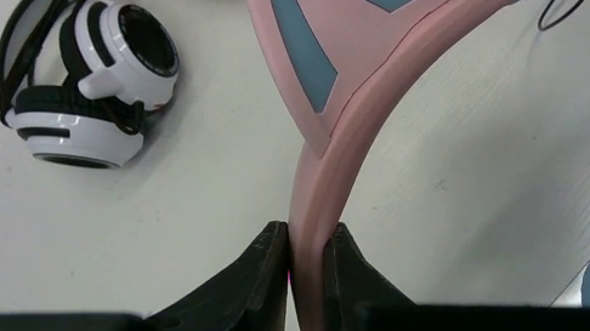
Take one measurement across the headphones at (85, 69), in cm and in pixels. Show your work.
Physical size ≈ 14.0 cm
Endpoints: (22, 137), (143, 8)
Size in pixels = √((143 - 22)² + (137 - 8)²) = 177 px
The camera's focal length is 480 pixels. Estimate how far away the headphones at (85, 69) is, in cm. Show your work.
Distance = focal length · physical size / size in pixels = 480 · 14.0 / 177 = 38.0 cm
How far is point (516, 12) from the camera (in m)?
0.37
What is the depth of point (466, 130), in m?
0.37
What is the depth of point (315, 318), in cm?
12.3
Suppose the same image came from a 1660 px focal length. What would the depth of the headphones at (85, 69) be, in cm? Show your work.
Distance = focal length · physical size / size in pixels = 1660 · 14.0 / 177 = 131.3 cm
